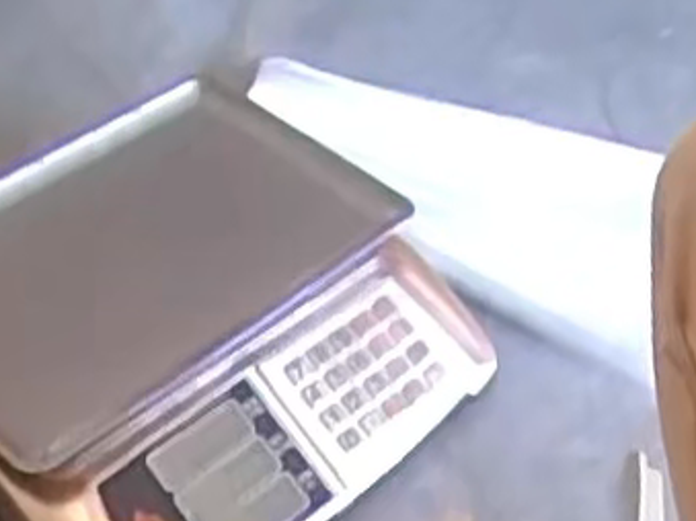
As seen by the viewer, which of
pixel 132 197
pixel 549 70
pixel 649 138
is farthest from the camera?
pixel 549 70

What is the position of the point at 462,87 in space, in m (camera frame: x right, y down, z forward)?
(0.120, -0.181, 1.455)

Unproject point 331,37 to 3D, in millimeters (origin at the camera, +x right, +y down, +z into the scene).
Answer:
(-18, -239, 1499)

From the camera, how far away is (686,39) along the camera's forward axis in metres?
1.352

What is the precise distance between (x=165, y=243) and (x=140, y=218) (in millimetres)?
33

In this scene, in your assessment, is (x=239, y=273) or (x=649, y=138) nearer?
(x=239, y=273)

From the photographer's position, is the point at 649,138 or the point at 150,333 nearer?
the point at 150,333

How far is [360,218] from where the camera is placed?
111.7 cm

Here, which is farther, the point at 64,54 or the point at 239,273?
the point at 64,54

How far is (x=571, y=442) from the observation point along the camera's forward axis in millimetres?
1003

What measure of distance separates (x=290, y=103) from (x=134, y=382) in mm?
323

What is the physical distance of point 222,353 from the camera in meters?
0.952

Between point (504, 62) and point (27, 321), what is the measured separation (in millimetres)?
631

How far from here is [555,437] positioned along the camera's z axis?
39.56 inches

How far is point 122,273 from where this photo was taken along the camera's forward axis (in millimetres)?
1047

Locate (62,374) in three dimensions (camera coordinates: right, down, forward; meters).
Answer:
(-0.205, 0.082, 1.033)

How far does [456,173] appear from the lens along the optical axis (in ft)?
4.073

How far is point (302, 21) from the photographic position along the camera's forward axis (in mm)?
1462

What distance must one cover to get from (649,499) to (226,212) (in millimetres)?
382

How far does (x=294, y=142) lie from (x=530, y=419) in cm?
28.2

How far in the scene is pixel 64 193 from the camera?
3.299 ft

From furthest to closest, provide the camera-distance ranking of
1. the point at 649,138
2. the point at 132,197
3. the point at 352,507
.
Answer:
1. the point at 649,138
2. the point at 132,197
3. the point at 352,507

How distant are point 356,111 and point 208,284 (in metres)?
0.261
